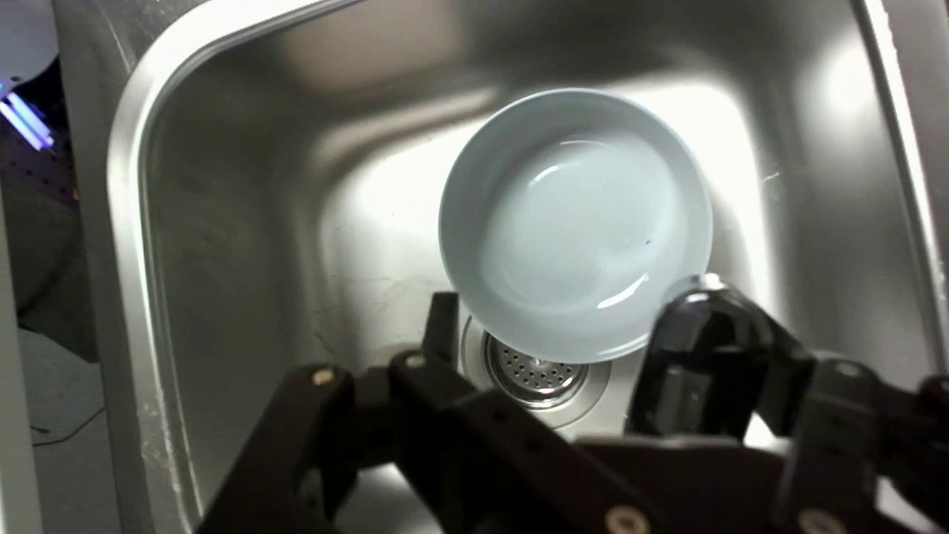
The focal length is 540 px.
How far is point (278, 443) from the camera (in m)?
0.092
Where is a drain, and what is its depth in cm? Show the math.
Position in the image: (538, 374)
Endpoints: (484, 363), (577, 393)
Apparent size = √((577 - 484)² + (393 - 363)²) = 98 px
True size ≈ 7.9 cm
Depth = focal length × true size / apparent size = 540 × 7.9 / 98 = 43.5 cm
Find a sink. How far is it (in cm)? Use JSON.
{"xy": [124, 177], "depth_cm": 34.9}
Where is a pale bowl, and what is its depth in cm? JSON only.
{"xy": [577, 215], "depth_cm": 43.0}
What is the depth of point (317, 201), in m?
0.470
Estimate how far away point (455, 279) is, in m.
0.385
